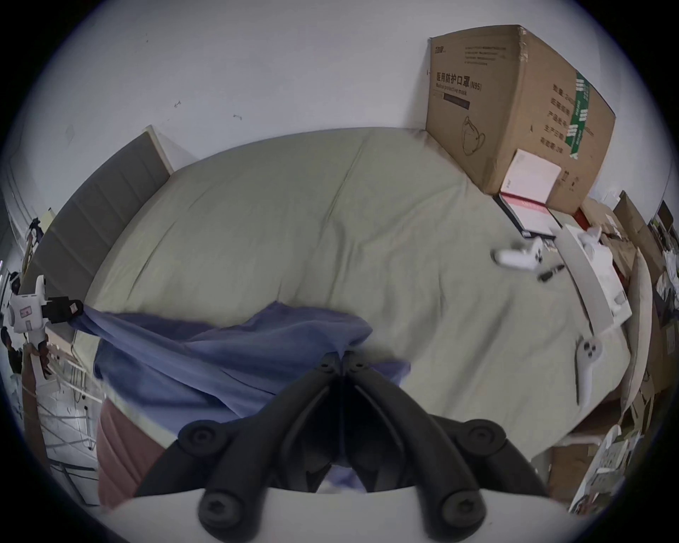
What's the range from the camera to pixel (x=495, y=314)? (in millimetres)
Approximately 242 mm
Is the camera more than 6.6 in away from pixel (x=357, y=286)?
Yep
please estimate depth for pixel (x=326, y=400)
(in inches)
Approximately 2.8 in
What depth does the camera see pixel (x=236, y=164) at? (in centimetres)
Approximately 65.1 cm
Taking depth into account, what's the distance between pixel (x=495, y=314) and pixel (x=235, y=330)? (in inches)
Approximately 15.1 in
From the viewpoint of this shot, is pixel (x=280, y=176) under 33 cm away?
Nope
